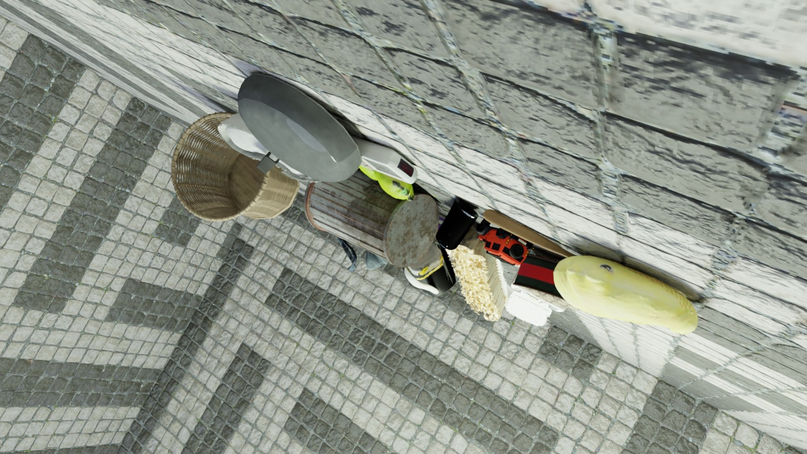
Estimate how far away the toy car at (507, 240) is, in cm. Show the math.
Edge pixels: (476, 228), (527, 255)
Physical size across the line of sight ≈ 8.0 cm
Size in the image = sqrt((527 - 476)^2 + (255 - 228)^2) = 58 px
Focal length ≈ 580 px
Depth = focal length * physical size / size in the image = 580 * 8.0 / 58 = 80.0 cm
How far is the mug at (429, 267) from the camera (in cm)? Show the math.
Edge pixels: (409, 283), (446, 251)
Physical size across the line of sight ≈ 8.8 cm
Size in the image = sqrt((446 - 409)^2 + (283 - 251)^2) = 49 px
Depth = focal length * physical size / size in the image = 580 * 8.8 / 49 = 104.2 cm
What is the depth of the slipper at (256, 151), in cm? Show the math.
Edge pixels: (231, 115), (307, 182)
Physical size across the line of sight ≈ 16.9 cm
Size in the image = sqrt((307 - 231)^2 + (182 - 115)^2) = 101 px
Depth = focal length * physical size / size in the image = 580 * 16.9 / 101 = 97.0 cm
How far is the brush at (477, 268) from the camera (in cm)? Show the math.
Edge pixels: (467, 233), (497, 320)
Physical size across the line of sight ≈ 16.6 cm
Size in the image = sqrt((497 - 467)^2 + (320 - 233)^2) = 92 px
Depth = focal length * physical size / size in the image = 580 * 16.6 / 92 = 104.7 cm
